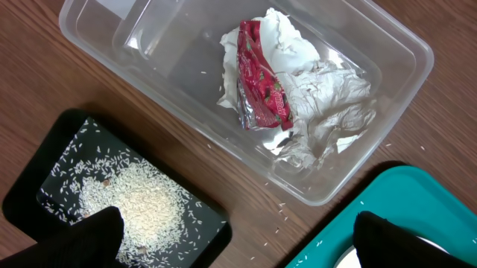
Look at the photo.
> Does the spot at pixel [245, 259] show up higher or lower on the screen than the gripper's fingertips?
lower
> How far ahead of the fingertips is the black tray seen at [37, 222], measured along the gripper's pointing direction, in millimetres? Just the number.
186
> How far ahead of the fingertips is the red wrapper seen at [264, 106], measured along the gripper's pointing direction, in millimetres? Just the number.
195
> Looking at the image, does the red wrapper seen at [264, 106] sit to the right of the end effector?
yes
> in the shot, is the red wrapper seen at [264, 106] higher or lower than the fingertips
higher
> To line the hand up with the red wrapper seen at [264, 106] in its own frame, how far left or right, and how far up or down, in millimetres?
right 29 / down 22
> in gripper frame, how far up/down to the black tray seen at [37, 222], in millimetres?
down 197
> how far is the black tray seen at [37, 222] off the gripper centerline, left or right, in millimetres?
left 294
